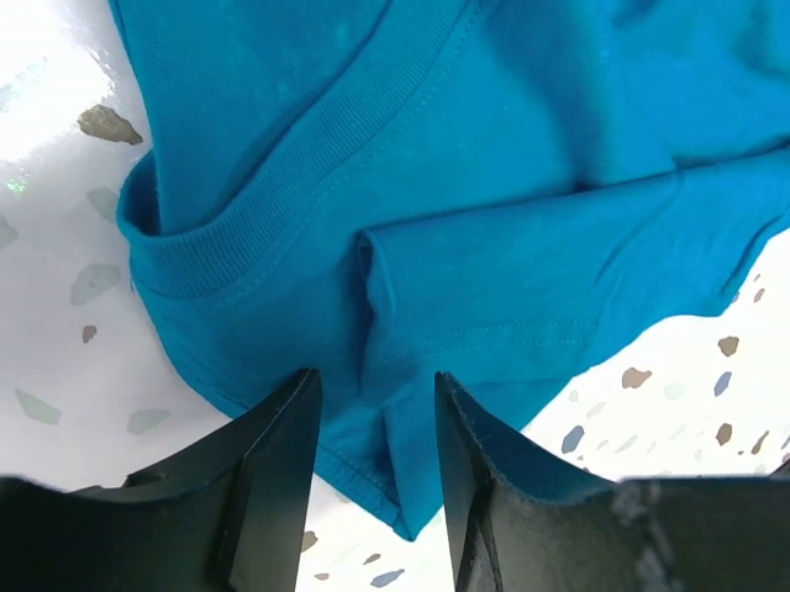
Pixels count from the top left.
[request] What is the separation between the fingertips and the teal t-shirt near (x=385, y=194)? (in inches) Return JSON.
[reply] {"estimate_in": 2.2}
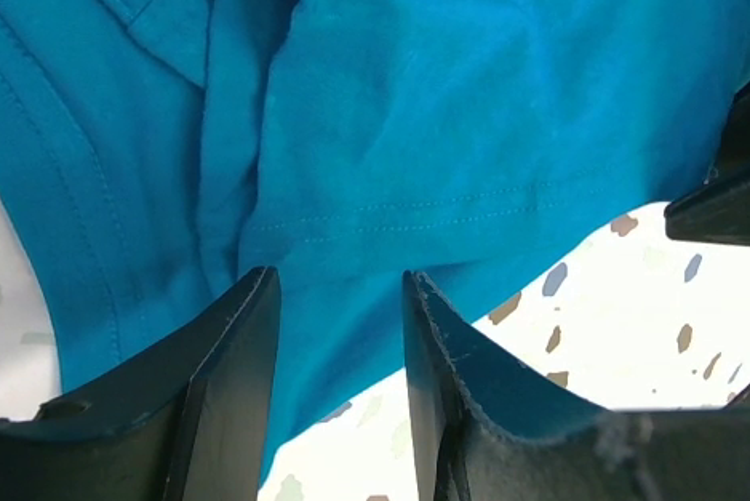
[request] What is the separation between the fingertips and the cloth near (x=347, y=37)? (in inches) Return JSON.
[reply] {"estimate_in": 2.3}
